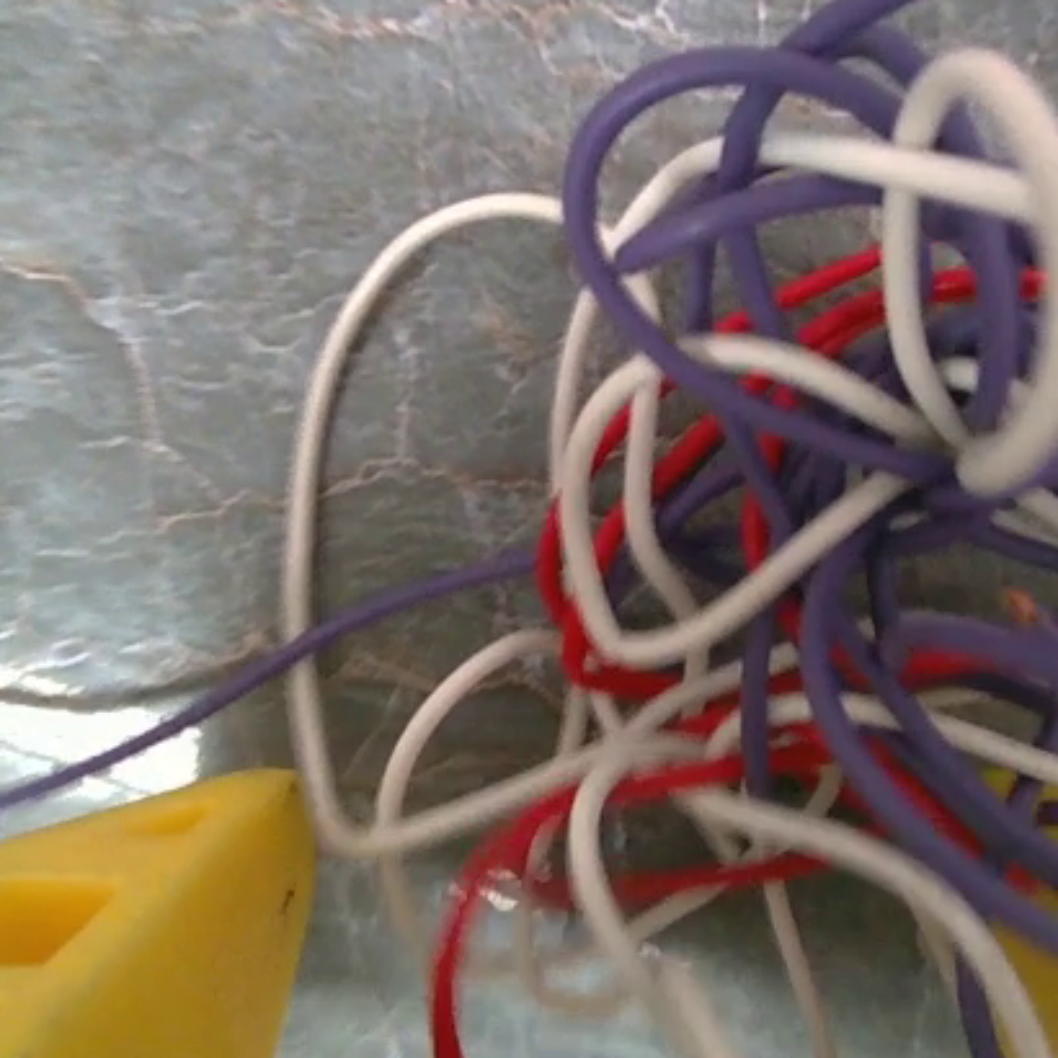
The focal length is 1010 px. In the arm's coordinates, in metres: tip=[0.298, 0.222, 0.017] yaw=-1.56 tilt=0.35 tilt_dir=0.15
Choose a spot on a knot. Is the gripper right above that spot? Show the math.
Knot: pixel (883, 576)
Spot straight below the gripper: (639, 808)
Offset right in the image ≈ 0.019 m
Offset up in the image ≈ 0.027 m
Image right, in the arm's axes = (cos(yaw), sin(yaw)) = (cos(-1.56), sin(-1.56)) = (0.011, -1.000)
Image up, in the arm's axes = (-sin(yaw), cos(yaw)) = (1.000, 0.011)
Move = offset right · image right + offset up · image up = 0.019 · (0.011, -1.000) + 0.027 · (1.000, 0.011) = (0.027, -0.019) m
Goal = tip + move = (0.298, 0.222) + (0.027, -0.019) = (0.325, 0.203) m
Length of the move = √(0.027² + (-0.019)²) = 0.033 m
Lined up (within 0.02 m)? 0.033 ≥ 0.02, so no
